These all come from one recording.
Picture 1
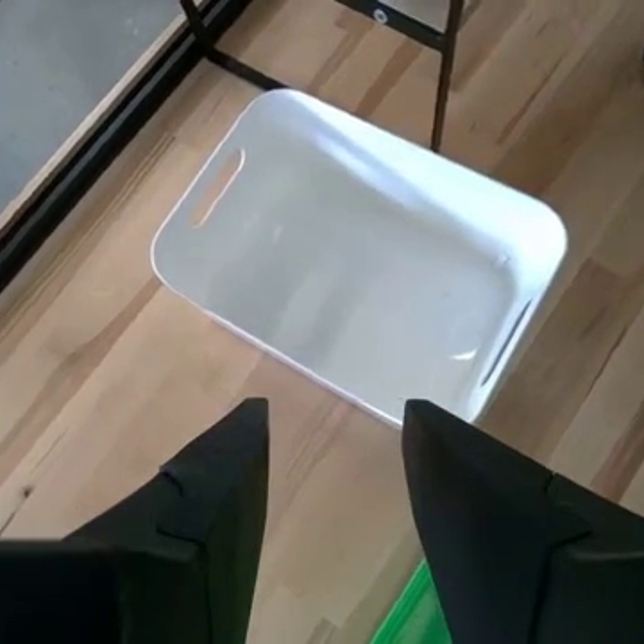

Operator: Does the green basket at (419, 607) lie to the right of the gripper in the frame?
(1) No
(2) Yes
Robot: 2
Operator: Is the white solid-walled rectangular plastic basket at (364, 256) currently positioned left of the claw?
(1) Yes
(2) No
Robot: 2
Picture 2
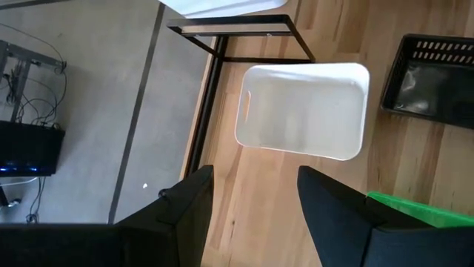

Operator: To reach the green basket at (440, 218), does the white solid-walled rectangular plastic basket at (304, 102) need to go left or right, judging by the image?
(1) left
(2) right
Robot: 2
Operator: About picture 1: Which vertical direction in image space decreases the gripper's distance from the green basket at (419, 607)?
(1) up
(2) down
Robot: 2
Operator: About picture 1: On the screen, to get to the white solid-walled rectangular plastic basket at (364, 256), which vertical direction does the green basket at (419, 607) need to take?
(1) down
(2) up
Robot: 2
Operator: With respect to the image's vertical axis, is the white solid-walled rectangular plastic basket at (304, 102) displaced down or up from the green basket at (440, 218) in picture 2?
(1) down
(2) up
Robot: 2
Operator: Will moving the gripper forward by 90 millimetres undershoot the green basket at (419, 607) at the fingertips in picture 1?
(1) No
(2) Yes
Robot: 2
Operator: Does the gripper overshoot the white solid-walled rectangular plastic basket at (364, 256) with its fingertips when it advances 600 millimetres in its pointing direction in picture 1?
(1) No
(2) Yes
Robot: 2
